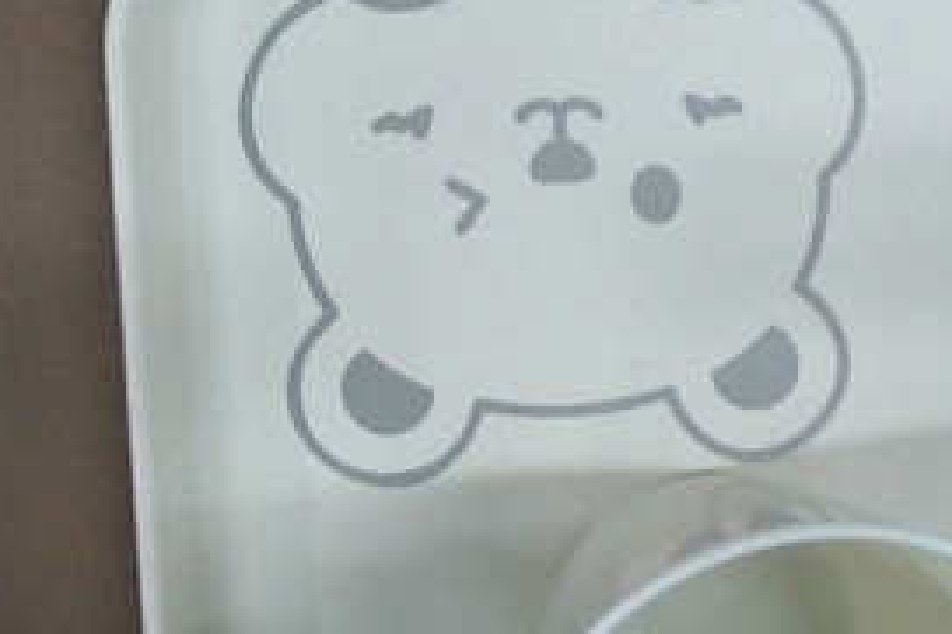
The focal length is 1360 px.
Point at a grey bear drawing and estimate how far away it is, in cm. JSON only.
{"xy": [551, 197], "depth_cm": 22.8}
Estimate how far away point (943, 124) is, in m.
0.234
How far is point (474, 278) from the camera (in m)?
0.227
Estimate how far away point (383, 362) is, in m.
0.226
